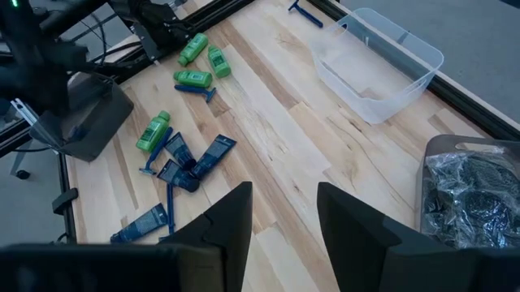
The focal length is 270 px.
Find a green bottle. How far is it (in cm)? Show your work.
Position in the image: (197, 43)
Edge pixels: (180, 63), (204, 35)
Size in pixels = √((204 − 180)² + (63 − 35)²) = 37 px
Physical size ≈ 9.6 cm
Distance from the camera = focal length × physical size / size in pixels = 270 × 9.6 / 37 = 70.1 cm
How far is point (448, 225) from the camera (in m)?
0.336
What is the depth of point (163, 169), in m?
0.542
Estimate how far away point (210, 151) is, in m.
0.524
